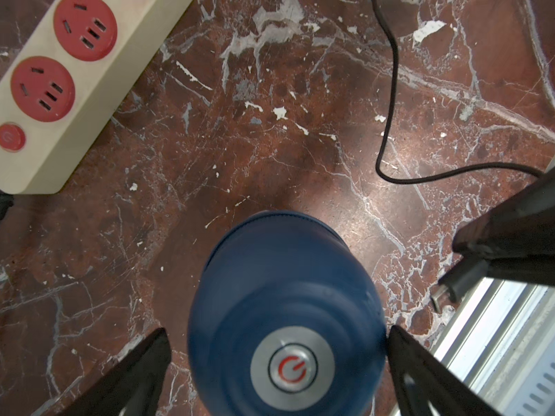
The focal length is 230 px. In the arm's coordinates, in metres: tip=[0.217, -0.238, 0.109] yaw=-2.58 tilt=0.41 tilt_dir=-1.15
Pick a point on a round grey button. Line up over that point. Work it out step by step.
Round grey button: pixel (293, 366)
Going straight down, the gripper lands at: (274, 338)
Offset right in the image ≈ 0.006 m
Offset up in the image ≈ 0.000 m
Image right, in the arm's axes = (cos(yaw), sin(yaw)) = (cos(-2.58), sin(-2.58)) = (-0.846, -0.533)
Image up, in the arm's axes = (-sin(yaw), cos(yaw)) = (0.533, -0.846)
Move = offset right × image right + offset up × image up = 0.006 × (-0.846, -0.533) + 0.000 × (0.533, -0.846) = (-0.005, -0.003) m
Target = tip + move = (0.217, -0.238) + (-0.005, -0.003) = (0.212, -0.241) m
Length of the move = √((-0.005)² + (-0.003)²) = 0.006 m
Lined up before the move (within 0.02 m)? 0.006 < 0.02, so yes
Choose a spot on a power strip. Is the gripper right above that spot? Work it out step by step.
Power strip: pixel (25, 153)
Going straight down, the gripper lands at: (274, 338)
Offset right in the image ≈ -0.155 m
Offset up in the image ≈ 0.080 m
Image right, in the arm's axes = (cos(yaw), sin(yaw)) = (cos(-2.58), sin(-2.58)) = (-0.846, -0.533)
Image up, in the arm's axes = (-sin(yaw), cos(yaw)) = (0.533, -0.846)
Move = offset right × image right + offset up × image up = -0.155 × (-0.846, -0.533) + 0.080 × (0.533, -0.846) = (0.174, 0.015) m
Target = tip + move = (0.217, -0.238) + (0.174, 0.015) = (0.391, -0.223) m
Length of the move = √(0.174² + 0.015²) = 0.175 m
Lined up (within 0.02 m)? 0.175 ≥ 0.02, so no
